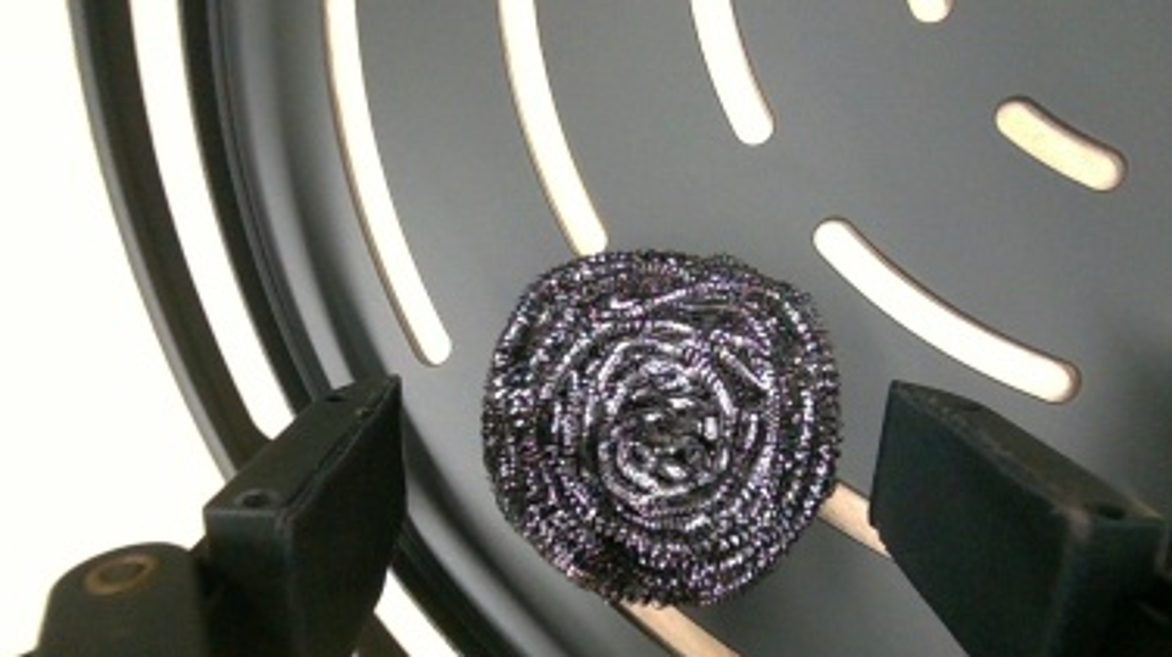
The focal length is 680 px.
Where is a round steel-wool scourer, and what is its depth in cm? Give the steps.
Location: (662, 418)
Edge pixels: (481, 428), (840, 428)
Apparent size = 840 − 481 = 359 px
True size ≈ 5.7 cm
Distance from the camera = focal length × true size ÷ apparent size = 680 × 5.7 ÷ 359 = 10.8 cm
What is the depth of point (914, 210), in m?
0.14
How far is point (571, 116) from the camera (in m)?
0.14
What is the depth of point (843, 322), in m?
0.14
